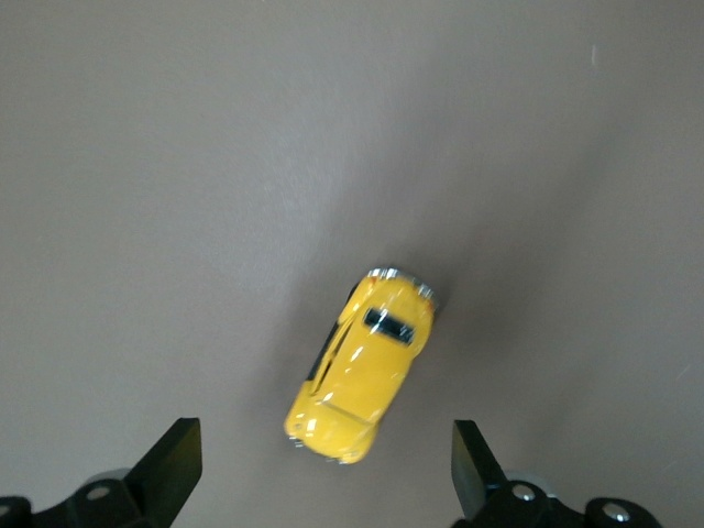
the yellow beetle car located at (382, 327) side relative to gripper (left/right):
right
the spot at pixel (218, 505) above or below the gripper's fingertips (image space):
below
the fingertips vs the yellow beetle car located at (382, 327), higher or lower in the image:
lower
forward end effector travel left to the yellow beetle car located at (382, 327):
5 centimeters
